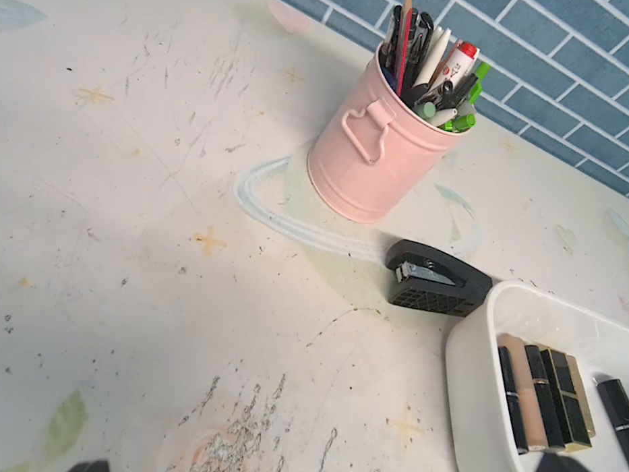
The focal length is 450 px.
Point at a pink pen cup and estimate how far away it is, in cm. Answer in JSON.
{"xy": [374, 151], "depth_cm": 34.4}
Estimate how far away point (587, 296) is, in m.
0.522
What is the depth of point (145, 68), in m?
0.375
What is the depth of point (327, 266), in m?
0.359
